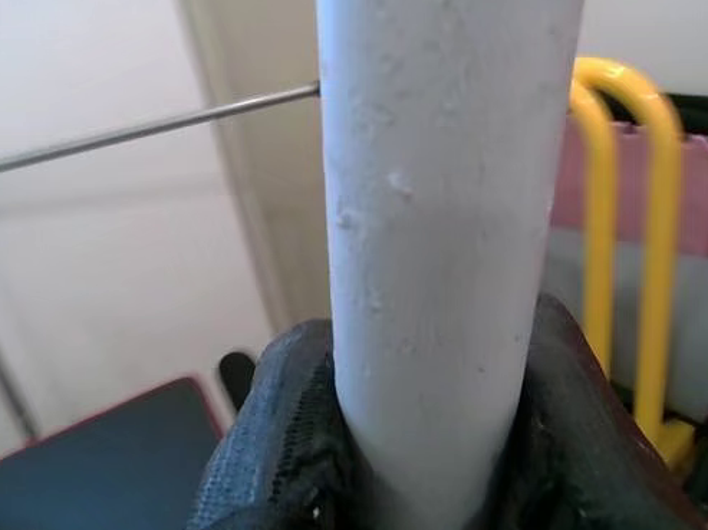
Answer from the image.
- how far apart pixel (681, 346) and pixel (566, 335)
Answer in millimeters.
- 905 millimetres
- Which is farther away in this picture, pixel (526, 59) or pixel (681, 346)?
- pixel (681, 346)
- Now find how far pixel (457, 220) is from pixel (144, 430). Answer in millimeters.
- 834 millimetres
